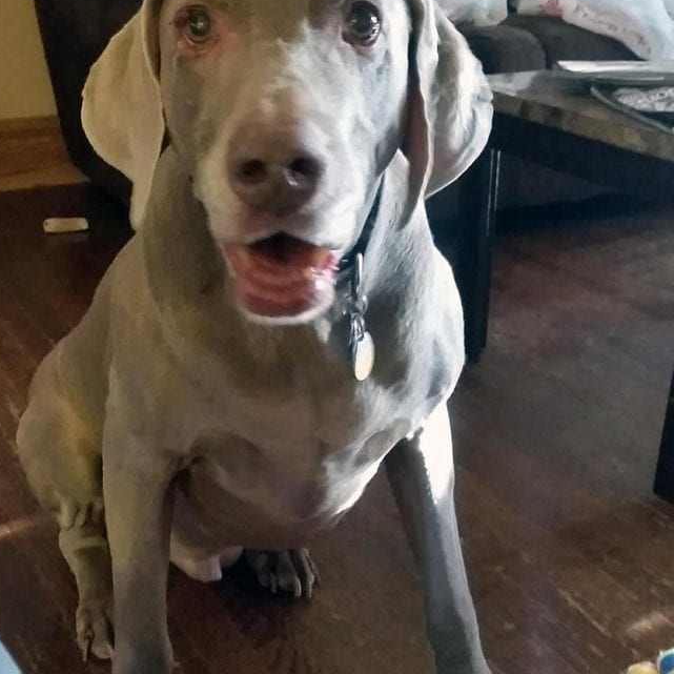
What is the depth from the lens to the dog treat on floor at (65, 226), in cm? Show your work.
Edge pixels: (42, 226), (89, 225)
Physical span parallel to the image plane ≈ 12.3 cm
Span in pixels = √((89 − 42)² + (226 − 225)²) = 47 px
Focal length ≈ 1090 px
Distance from the camera = focal length × physical span ÷ span in pixels = 1090 × 12.3 ÷ 47 = 285.3 cm
